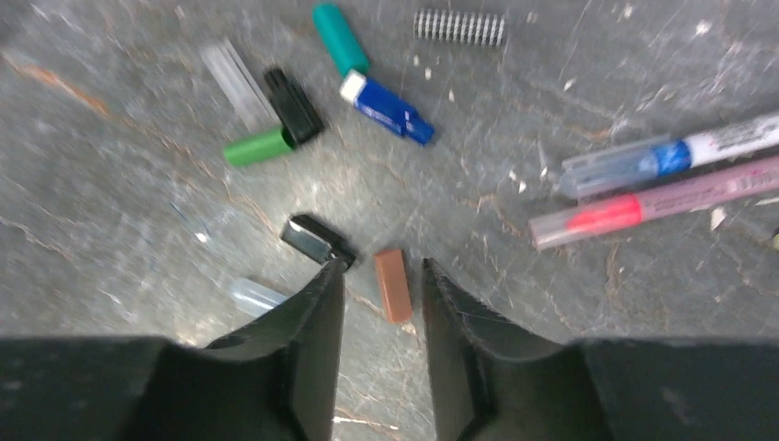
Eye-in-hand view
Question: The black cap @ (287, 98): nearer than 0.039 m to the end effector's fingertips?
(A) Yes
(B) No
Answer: (B) No

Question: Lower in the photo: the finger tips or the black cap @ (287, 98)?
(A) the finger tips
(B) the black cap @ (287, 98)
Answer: (A) the finger tips

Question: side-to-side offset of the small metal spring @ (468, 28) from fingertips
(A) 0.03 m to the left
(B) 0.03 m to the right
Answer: (B) 0.03 m to the right

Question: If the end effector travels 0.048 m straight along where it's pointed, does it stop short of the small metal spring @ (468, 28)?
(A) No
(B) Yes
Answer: (B) Yes

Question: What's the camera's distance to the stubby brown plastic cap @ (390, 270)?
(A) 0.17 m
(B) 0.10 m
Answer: (A) 0.17 m

